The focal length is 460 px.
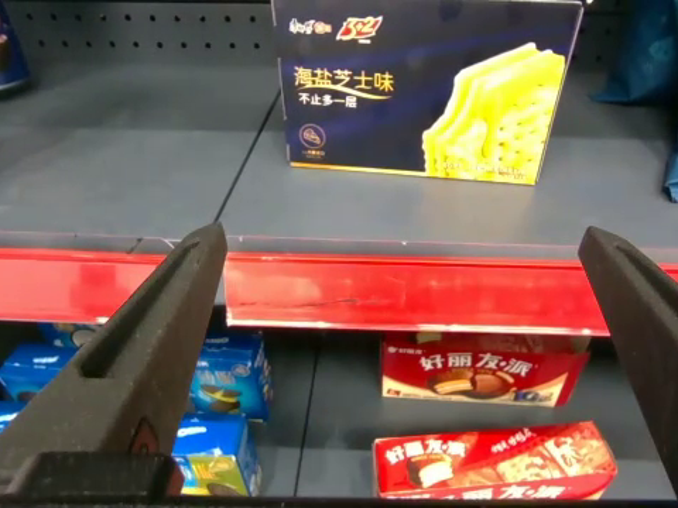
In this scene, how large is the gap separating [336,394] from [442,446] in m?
0.196

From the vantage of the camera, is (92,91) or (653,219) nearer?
(653,219)

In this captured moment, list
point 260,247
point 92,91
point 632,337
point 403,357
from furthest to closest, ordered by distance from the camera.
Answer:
point 403,357
point 92,91
point 260,247
point 632,337

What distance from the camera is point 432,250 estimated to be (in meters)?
0.254

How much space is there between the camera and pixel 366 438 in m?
0.589

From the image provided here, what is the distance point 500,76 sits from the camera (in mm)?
292

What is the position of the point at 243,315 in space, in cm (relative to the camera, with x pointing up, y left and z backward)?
(-3.4, 5.3, -26.5)

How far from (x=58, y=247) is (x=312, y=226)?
0.143 m

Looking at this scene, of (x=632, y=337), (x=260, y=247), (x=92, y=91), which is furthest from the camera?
(x=92, y=91)

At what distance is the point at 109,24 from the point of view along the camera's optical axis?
1.630ft

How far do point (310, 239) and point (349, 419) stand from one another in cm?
42.7

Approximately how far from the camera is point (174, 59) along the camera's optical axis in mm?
509

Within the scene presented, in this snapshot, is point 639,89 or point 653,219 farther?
point 639,89

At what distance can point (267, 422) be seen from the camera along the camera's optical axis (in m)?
0.610

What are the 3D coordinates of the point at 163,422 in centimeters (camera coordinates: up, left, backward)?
(-3.1, 3.2, -8.7)

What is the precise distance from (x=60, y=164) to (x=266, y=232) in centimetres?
17.6

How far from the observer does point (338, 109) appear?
309 mm

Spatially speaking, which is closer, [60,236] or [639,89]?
[60,236]

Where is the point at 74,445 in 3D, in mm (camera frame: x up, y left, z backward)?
(-26, 36, -66)

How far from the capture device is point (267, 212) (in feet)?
0.926

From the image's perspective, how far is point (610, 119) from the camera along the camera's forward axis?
1.302 ft

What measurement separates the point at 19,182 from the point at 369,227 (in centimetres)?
23.4

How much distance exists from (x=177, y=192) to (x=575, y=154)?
0.289m
